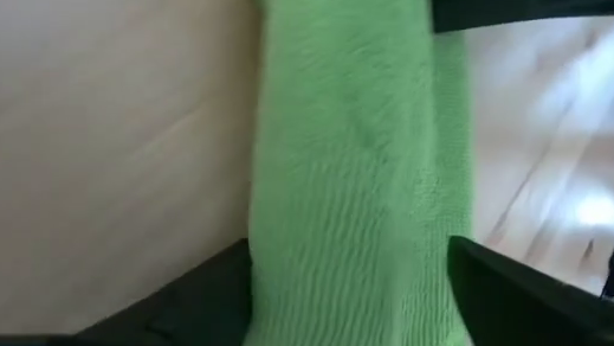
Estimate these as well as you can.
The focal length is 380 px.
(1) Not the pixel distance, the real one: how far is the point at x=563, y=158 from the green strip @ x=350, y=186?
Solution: 17.6cm
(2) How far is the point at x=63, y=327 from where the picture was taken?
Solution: 7.5cm
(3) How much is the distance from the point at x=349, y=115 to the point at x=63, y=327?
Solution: 7.6cm
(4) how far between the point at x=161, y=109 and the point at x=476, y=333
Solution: 8.9cm
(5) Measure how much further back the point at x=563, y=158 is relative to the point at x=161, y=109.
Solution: 12.8cm
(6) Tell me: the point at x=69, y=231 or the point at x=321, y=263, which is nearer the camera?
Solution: the point at x=69, y=231
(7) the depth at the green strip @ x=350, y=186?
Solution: 9.5cm
